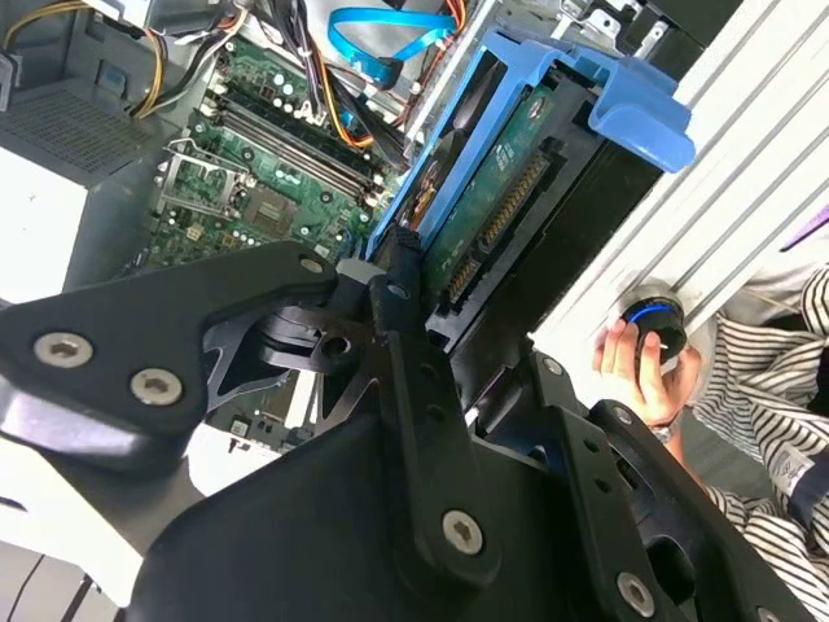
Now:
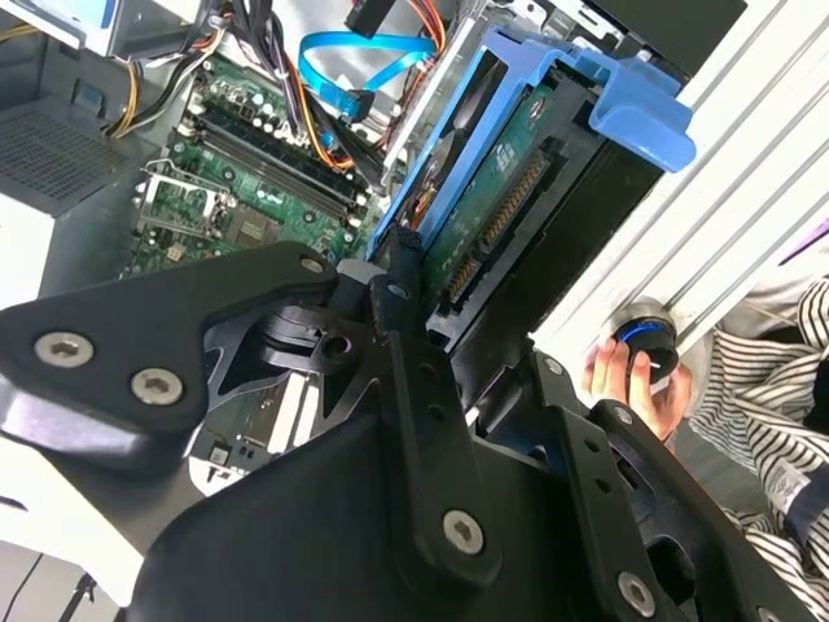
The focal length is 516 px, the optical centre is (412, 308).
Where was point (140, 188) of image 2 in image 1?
[162, 167]
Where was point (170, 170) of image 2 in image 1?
[191, 149]
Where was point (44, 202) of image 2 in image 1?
[77, 174]
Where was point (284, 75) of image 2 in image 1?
[307, 53]
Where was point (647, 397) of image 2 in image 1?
[656, 376]
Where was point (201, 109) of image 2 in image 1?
[223, 89]
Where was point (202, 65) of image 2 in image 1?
[225, 46]
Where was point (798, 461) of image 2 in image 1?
[802, 445]
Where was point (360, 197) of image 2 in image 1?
[377, 176]
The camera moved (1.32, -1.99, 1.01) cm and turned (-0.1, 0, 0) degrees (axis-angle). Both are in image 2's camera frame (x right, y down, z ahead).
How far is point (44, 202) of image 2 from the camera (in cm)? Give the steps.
In image 1: (77, 174)
Lens distortion: small
Without the rotation = (77, 174) rotated by (0.1, 0, 0) degrees = (77, 173)
Disparity in x = 77 - 44 = 33 px
Pixels from centre = 77 - 412 = -335 px
Depth = (focal length * move right - pixels from centre * move ahead) / disparity = (516 * 1.32 - (-335) * 1.01) / 33 = (681.12 - (-338.35)) / 33 = 1019.47 / 33 = 30.9 cm
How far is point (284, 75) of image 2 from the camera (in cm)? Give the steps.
In image 1: (307, 53)
Lens distortion: small
Without the rotation = (307, 53) rotated by (0.1, 0, 0) degrees = (307, 52)
Disparity in x = 307 - 284 = 23 px
Pixels from centre = 307 - 412 = -105 px
Depth = (focal length * move right - pixels from centre * move ahead) / disparity = (516 * 1.32 - (-105) * 1.01) / 23 = (681.12 - (-106.05)) / 23 = 787.17 / 23 = 34.2 cm
